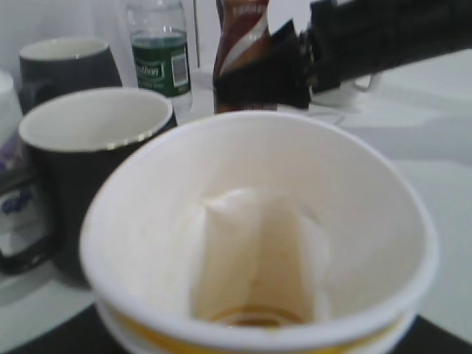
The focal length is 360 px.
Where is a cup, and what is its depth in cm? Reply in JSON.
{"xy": [82, 133], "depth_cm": 22.3}
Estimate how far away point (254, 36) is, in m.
0.28
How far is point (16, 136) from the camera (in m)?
0.23
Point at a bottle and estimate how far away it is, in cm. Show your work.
Location: (156, 21)
Endpoints: (134, 59), (187, 54)
Apparent size = sqrt((187 - 134)^2 + (59 - 54)^2) = 53 px
Physical size ≈ 5.3 cm
Depth = focal length * physical size / apparent size = 360 * 5.3 / 53 = 36.0 cm
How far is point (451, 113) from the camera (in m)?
0.39
